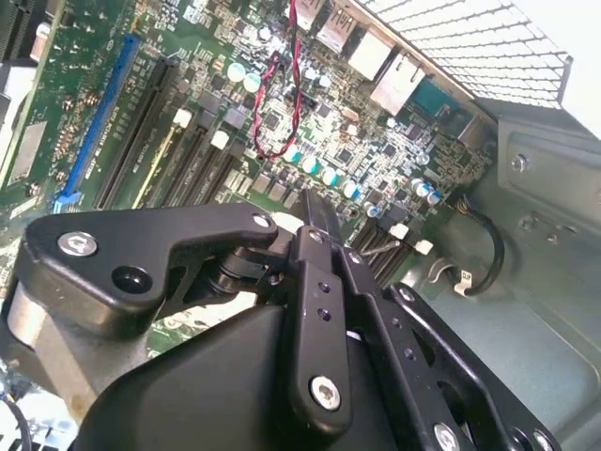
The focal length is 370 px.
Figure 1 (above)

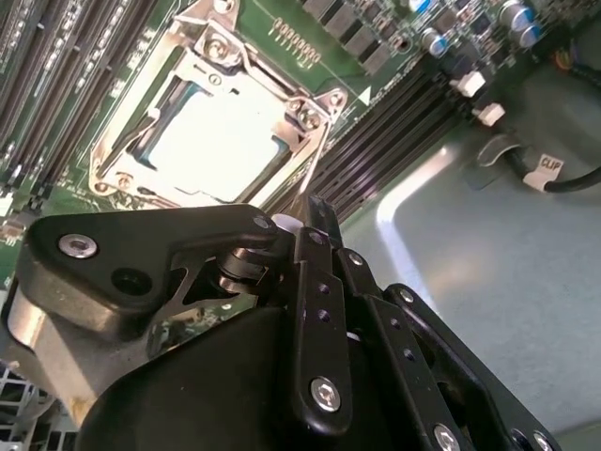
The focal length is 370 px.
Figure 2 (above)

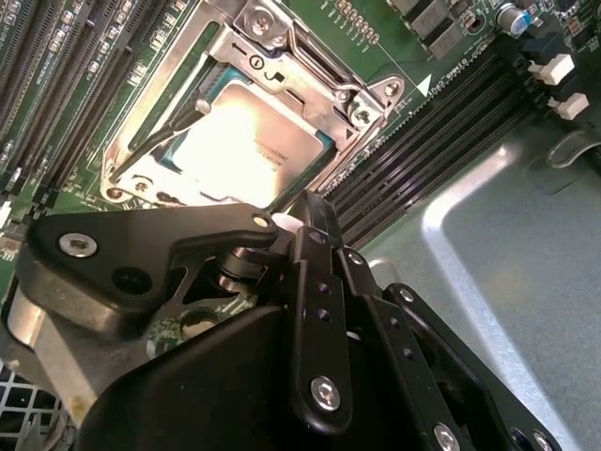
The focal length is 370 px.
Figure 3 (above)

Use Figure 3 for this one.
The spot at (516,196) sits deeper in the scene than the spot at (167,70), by 45 mm.
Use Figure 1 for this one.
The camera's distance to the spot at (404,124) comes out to 210 mm.
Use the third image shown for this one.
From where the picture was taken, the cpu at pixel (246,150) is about 129 mm away.
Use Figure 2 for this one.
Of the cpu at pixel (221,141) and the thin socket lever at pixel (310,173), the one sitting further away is the thin socket lever.
